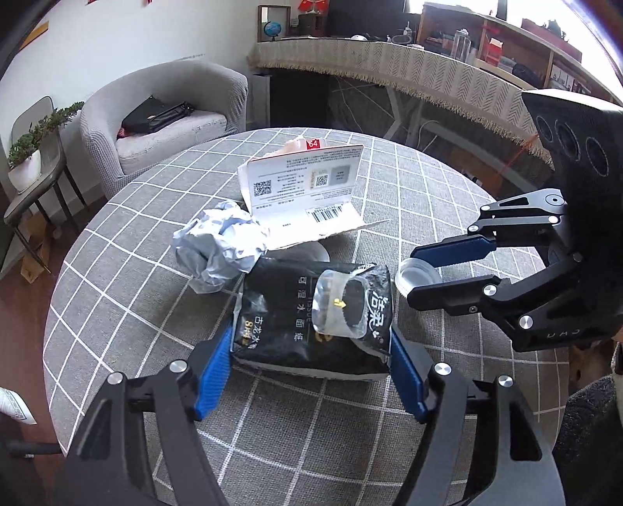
Of the two, the grey checked counter near (129, 296) and the surface at (271, 101), which is closest to the camera? Format: JSON
Answer: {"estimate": "grey checked counter near (129, 296)"}
Ranking the black tissue pack near (312, 315) and the grey armchair near (211, 89) by distance from the camera, which comes out farther? Format: JSON
Answer: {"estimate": "grey armchair"}
The crumpled paper ball near (222, 245) or the lid near (417, 273), which one's closer? Format: JSON
Answer: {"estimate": "crumpled paper ball"}
For the surface at (366, 415) and the torn white card package near (308, 195), whose distance to the camera is larger? Format: JSON
Answer: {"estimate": "torn white card package near (308, 195)"}
How far does the camera sit from the surface at (302, 196) (cm)? Round it. Format: JSON
Answer: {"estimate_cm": 15}
Of the two, the surface at (222, 154) and the surface at (352, 72), which one is farther back? Format: JSON
Answer: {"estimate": "surface at (352, 72)"}
